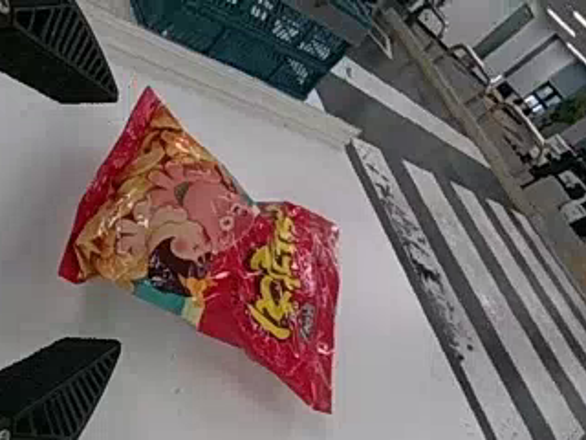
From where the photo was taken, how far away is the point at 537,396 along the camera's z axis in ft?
8.572

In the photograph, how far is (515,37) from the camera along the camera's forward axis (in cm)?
997.8

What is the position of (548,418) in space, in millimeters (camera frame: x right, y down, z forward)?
(1566, 1225, 2539)

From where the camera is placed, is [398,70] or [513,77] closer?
[398,70]

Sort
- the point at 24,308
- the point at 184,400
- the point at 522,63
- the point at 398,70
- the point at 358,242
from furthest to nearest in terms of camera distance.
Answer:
1. the point at 522,63
2. the point at 398,70
3. the point at 358,242
4. the point at 184,400
5. the point at 24,308

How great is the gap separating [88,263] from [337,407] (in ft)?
0.808

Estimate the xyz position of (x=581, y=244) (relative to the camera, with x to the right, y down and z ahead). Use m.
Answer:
(4.612, 0.397, 6.640)

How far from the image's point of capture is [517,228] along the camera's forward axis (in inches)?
195.53

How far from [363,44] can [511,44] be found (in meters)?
7.117

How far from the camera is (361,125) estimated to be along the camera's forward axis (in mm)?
3229

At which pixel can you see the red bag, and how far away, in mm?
(195, 228), 254 mm

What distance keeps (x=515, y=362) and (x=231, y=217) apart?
2.979 metres

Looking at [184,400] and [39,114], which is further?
[39,114]

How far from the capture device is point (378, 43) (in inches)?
225.20

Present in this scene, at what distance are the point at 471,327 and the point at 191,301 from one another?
261.8 centimetres

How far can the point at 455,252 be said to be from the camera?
3.043m

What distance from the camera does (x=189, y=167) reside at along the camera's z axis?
27.3 centimetres

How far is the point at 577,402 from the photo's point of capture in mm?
3032
